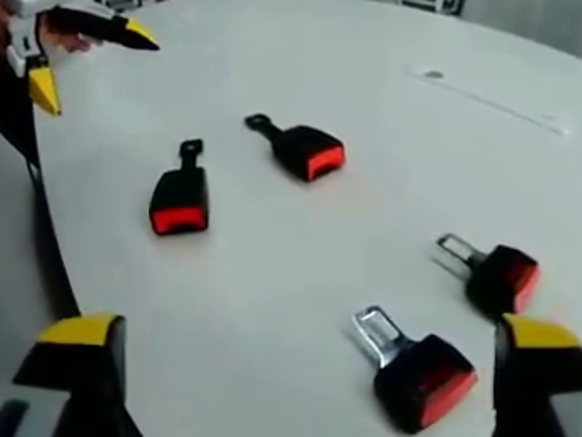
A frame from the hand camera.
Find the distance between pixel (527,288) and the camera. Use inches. 8.1 inches
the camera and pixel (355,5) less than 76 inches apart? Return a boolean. true
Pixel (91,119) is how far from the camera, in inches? 19.2 inches
